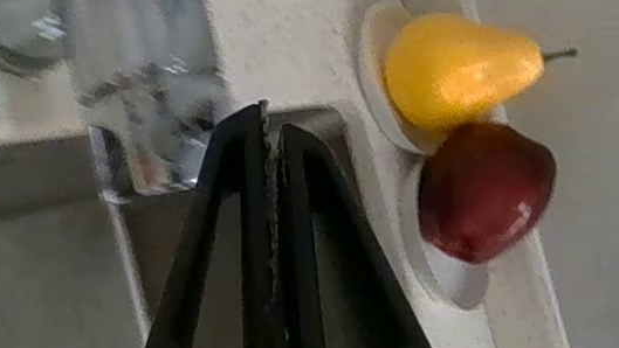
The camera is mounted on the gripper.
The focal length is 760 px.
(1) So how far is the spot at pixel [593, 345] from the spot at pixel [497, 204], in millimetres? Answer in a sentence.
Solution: Taking depth into account, the spot at pixel [593, 345] and the spot at pixel [497, 204] are 144 mm apart.
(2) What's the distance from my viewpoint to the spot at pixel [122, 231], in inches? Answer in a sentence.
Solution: The camera is separated from the spot at pixel [122, 231] by 22 in.
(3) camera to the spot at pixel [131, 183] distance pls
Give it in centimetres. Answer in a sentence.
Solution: From the lens, the spot at pixel [131, 183] is about 22 cm away.
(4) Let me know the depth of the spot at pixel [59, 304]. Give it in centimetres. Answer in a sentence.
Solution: The z-distance from the camera to the spot at pixel [59, 304] is 50 cm.
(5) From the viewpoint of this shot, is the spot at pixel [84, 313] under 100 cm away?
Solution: yes
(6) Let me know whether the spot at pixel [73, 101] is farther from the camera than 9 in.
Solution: yes
